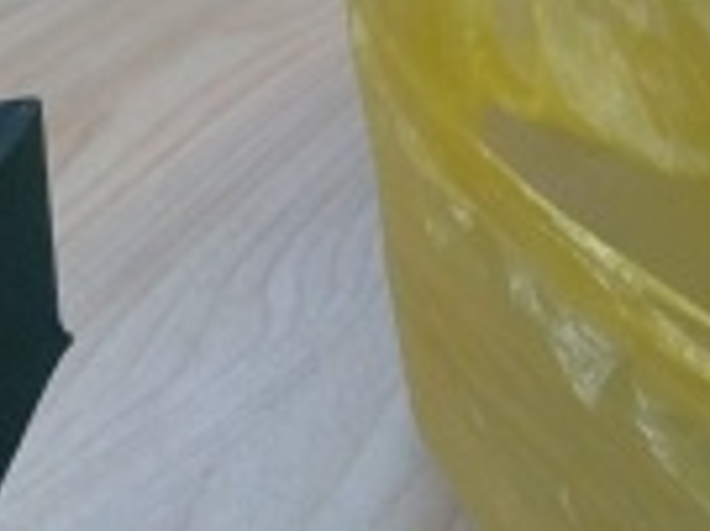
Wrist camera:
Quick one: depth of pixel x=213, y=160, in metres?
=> Pixel x=213, y=160 sits about 0.281 metres away.
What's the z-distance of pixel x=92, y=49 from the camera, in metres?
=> I'd say 0.308 metres.
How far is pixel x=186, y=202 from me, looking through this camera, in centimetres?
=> About 27.2 centimetres.
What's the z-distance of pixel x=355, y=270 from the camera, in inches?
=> It's roughly 10.2 inches from the lens.
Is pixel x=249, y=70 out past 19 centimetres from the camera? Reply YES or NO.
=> YES
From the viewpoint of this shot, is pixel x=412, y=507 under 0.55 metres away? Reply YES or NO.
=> YES
